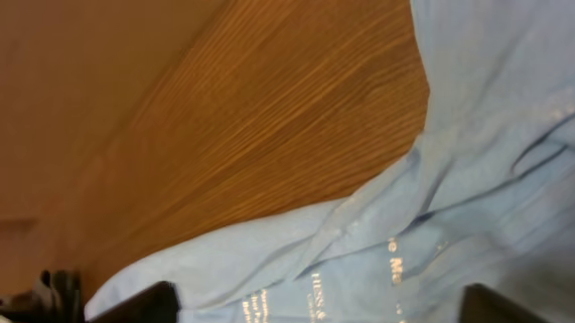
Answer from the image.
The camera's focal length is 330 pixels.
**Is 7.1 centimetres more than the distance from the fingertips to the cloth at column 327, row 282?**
no

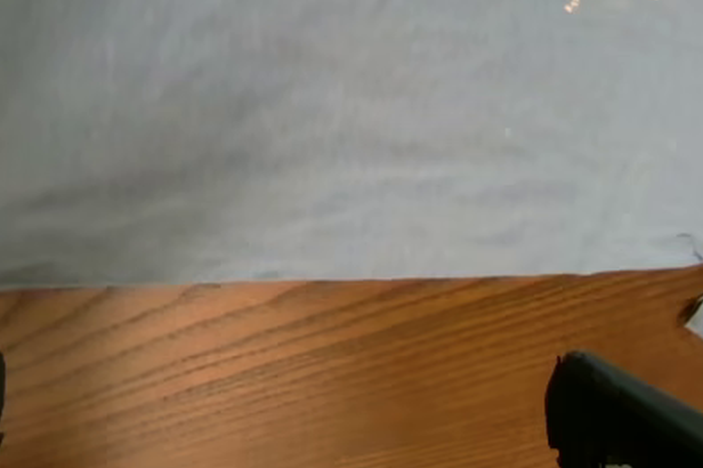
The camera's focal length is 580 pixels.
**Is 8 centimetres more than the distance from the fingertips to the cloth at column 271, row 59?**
no

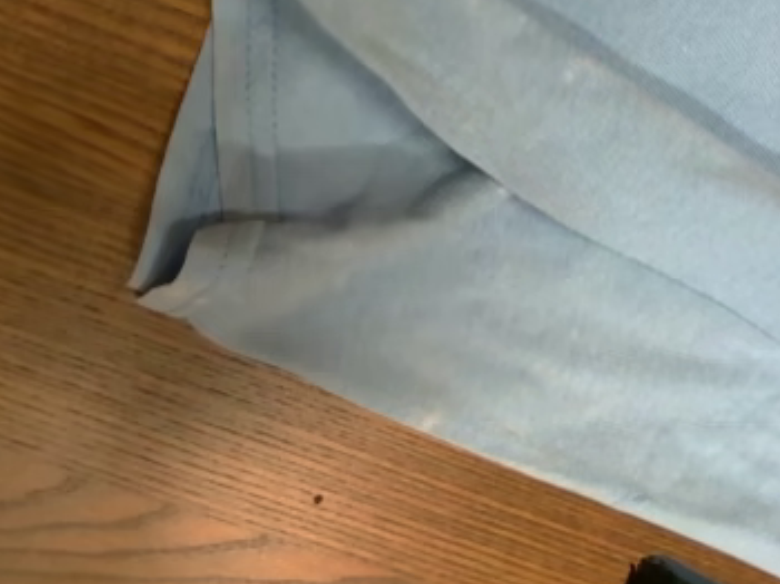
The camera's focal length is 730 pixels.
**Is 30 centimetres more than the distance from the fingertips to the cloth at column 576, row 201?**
yes

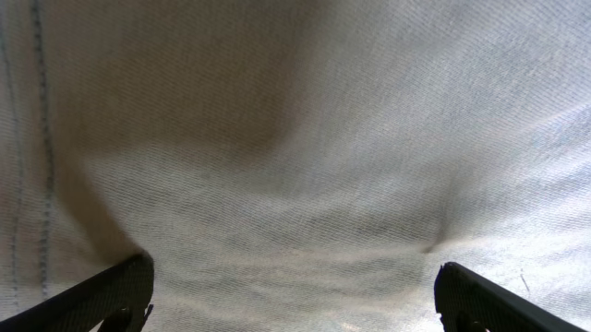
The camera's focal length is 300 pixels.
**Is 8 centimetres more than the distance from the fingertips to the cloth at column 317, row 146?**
yes

